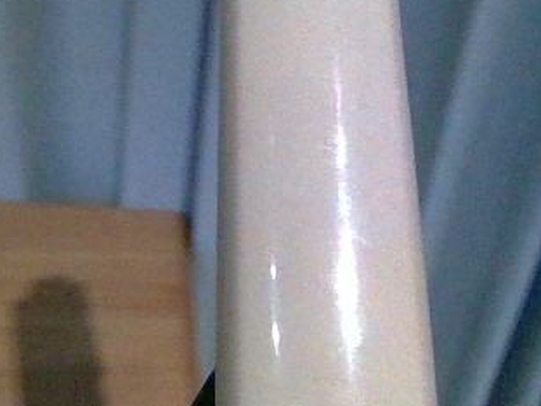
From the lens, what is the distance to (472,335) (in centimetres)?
82.5

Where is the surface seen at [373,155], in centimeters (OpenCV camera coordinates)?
(1.1, -0.5, 7.8)

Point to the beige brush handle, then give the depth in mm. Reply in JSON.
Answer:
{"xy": [319, 207], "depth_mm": 75}

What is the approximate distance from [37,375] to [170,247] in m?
0.221

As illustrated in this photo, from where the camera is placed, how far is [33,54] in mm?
642

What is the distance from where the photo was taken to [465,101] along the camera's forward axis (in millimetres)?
681

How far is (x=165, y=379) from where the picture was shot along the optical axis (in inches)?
19.03

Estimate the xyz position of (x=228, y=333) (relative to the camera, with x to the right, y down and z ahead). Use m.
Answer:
(-0.005, 0.014, 0.074)

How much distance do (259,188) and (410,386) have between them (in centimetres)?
2.6

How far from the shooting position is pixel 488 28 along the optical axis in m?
0.658

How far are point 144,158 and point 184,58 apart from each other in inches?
4.35

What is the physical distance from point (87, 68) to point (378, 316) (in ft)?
2.066

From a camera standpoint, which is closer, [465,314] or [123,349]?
[123,349]

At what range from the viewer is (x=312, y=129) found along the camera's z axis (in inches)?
3.05

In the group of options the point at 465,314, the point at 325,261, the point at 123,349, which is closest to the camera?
the point at 325,261

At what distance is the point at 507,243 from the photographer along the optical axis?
2.548 ft

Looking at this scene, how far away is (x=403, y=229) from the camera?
0.077 metres

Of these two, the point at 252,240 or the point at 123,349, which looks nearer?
the point at 252,240
